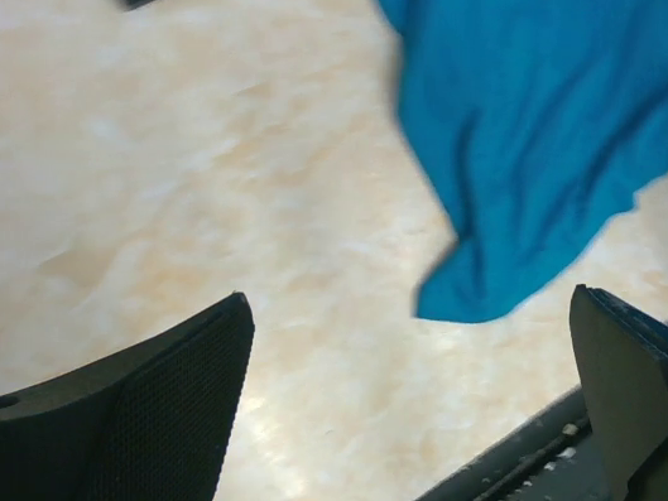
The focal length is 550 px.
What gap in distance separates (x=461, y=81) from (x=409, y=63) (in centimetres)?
4.3

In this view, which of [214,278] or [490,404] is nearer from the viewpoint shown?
[214,278]

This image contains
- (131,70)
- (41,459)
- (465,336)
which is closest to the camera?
(41,459)

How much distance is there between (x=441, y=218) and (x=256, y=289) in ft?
0.458

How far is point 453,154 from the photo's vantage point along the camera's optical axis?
395mm

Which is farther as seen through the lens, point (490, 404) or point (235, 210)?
point (490, 404)

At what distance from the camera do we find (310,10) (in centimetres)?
36.8

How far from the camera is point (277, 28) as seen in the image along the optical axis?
0.363 metres

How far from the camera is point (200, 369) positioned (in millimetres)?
116

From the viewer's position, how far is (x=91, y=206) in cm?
33.7

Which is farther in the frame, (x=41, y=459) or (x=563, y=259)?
(x=563, y=259)

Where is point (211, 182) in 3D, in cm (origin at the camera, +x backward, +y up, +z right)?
(-35.4, 4.3, -7.4)

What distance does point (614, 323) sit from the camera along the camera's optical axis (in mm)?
110

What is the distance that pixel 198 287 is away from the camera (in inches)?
13.88

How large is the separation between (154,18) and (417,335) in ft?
0.874

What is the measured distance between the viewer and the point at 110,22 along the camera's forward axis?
0.338 meters

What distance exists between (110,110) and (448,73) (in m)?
0.226

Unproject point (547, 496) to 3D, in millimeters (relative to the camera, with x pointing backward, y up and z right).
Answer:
(-417, -196, 169)

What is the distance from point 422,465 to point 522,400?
93 millimetres

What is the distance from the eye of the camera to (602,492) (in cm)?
42.9

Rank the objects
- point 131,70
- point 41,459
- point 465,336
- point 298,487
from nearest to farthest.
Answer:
1. point 41,459
2. point 131,70
3. point 298,487
4. point 465,336

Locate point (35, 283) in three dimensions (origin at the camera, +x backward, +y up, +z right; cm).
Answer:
(-33.0, -1.8, -16.3)

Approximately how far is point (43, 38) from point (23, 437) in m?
0.324
